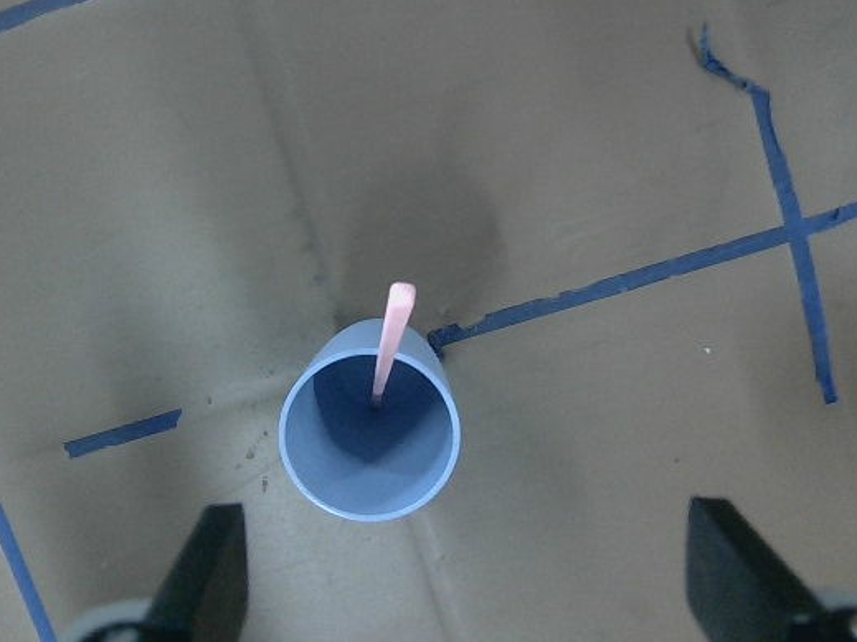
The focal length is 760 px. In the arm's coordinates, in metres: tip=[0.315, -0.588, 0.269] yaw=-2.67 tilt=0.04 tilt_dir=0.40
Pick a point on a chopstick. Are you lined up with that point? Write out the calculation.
Chopstick: pixel (393, 329)
Spot straight below the gripper: (450, 306)
Gap right in the picture: about -0.025 m
Gap up in the picture: about 0.008 m (as if seen from straight overhead; perspective puts the point's pixel below the landing spot)
Picture right, in the arm's axes = (cos(yaw), sin(yaw)) = (cos(-2.67), sin(-2.67)) = (-0.891, -0.454)
Picture up, in the arm's axes = (-sin(yaw), cos(yaw)) = (0.454, -0.891)
Move = gap right * picture right + gap up * picture up = -0.025 * (-0.891, -0.454) + 0.008 * (0.454, -0.891) = (0.026, 0.004) m
Goal = tip + move = (0.315, -0.588) + (0.026, 0.004) = (0.341, -0.584) m
Length of the move = sqrt(0.026^2 + 0.004^2) = 0.026 m
Lined up (within 0.02 m)? 0.026 >= 0.02, so no
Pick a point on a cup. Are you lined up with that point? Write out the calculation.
Cup: pixel (367, 439)
Spot straight below the gripper: (450, 306)
Gap right in the picture: about -0.045 m
Gap up in the picture: about -0.064 m
Picture right, in the arm's axes = (cos(yaw), sin(yaw)) = (cos(-2.67), sin(-2.67)) = (-0.891, -0.454)
Picture up, in the arm's axes = (-sin(yaw), cos(yaw)) = (0.454, -0.891)
Move = gap right * picture right + gap up * picture up = -0.045 * (-0.891, -0.454) + (-0.064) * (0.454, -0.891) = (0.011, 0.077) m
Goal = tip + move = (0.315, -0.588) + (0.011, 0.077) = (0.326, -0.511) m
Length of the move = sqrt(0.011^2 + 0.077^2) = 0.078 m
Lined up (within 0.02 m)? 0.078 >= 0.02, so no
